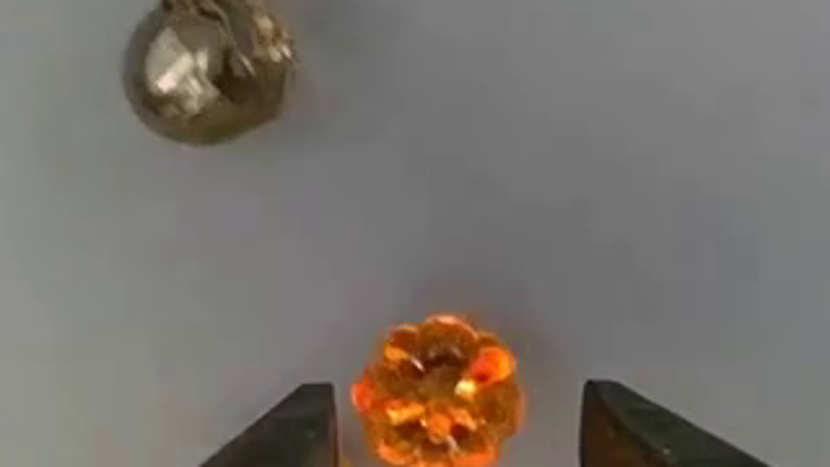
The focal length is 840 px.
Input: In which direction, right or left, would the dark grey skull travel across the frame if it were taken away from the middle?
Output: Left.
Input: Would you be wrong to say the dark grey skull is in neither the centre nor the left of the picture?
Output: Yes.
